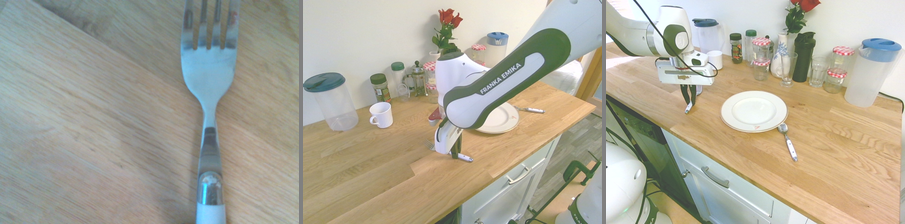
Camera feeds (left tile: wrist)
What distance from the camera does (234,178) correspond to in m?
0.14

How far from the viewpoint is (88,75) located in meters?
0.14

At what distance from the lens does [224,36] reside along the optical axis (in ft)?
0.46

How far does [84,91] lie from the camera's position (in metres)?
0.14

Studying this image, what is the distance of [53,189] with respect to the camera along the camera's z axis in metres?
0.14

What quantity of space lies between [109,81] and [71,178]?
0.05 m

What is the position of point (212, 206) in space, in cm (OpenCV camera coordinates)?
(2.9, 4.6, 13.4)

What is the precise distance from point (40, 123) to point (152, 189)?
66mm

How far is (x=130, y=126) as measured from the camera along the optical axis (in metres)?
0.14

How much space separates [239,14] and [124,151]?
0.09 metres

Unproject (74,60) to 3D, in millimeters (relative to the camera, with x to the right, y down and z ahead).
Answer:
(-38, -25, 144)

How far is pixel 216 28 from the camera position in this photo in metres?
0.14

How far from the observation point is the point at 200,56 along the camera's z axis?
13.9 centimetres

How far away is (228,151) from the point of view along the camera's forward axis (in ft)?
0.47

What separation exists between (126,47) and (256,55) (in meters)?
0.07

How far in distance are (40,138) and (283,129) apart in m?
0.12

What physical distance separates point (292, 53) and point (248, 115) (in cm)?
3.7

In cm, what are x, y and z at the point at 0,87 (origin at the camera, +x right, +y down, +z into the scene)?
(-7.6, -1.1, 14.5)
